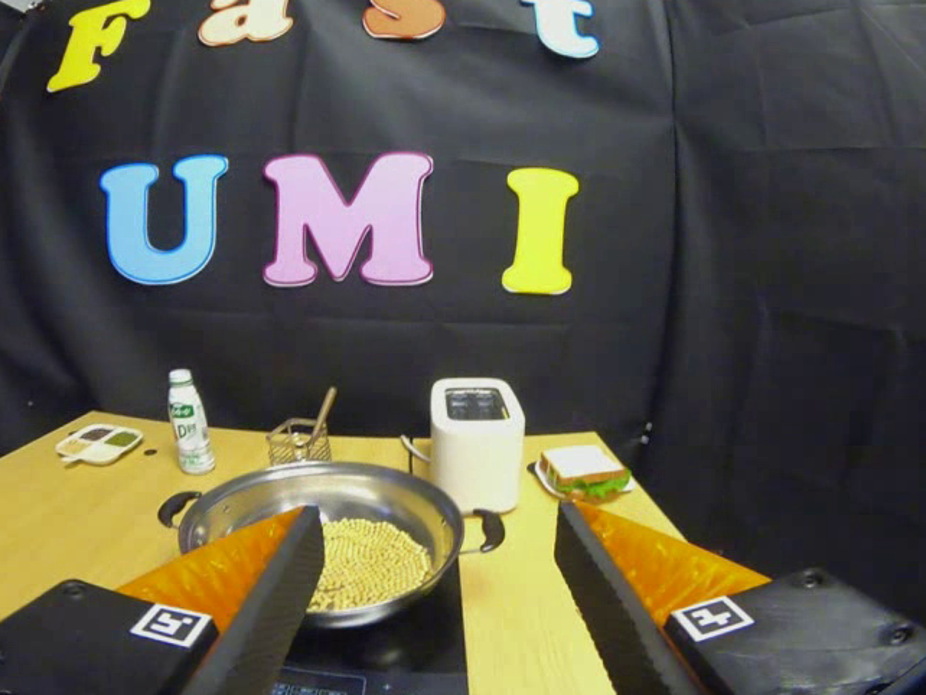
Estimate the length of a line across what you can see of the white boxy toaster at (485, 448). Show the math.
Real size: about 12.5 cm
Edges: (430, 448), (524, 448)
Size in the image = 524 - 430 = 94 px
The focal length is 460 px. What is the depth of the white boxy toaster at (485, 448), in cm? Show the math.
Distance from the camera = focal length * real size / size in the image = 460 * 12.5 / 94 = 61.2 cm
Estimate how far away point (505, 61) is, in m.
0.959
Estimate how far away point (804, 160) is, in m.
0.657
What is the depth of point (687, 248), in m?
1.003
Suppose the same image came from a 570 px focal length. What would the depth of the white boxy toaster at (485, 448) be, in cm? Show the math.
Distance from the camera = focal length * real size / size in the image = 570 * 12.5 / 94 = 75.8 cm
